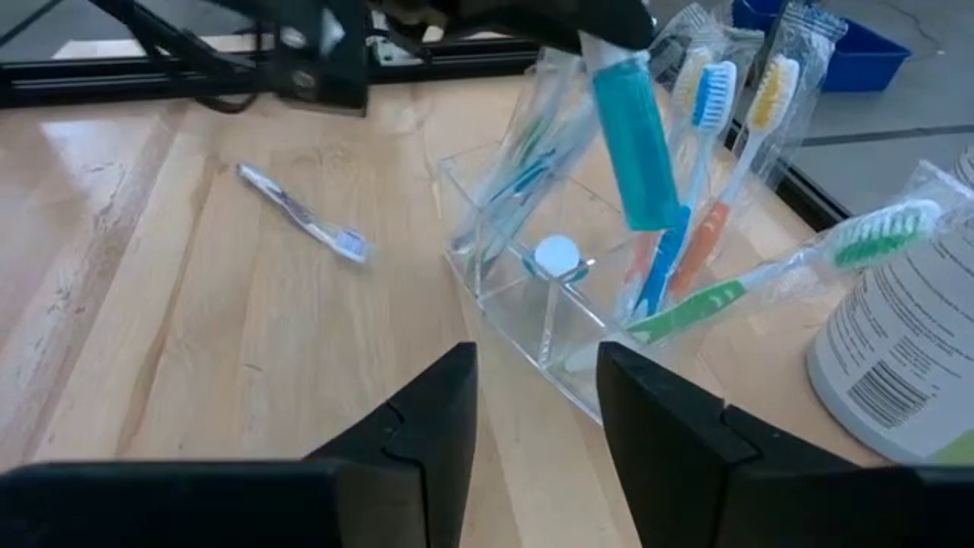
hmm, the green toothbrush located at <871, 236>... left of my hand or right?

right

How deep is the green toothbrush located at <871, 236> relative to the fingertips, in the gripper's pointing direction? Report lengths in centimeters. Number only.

5.0

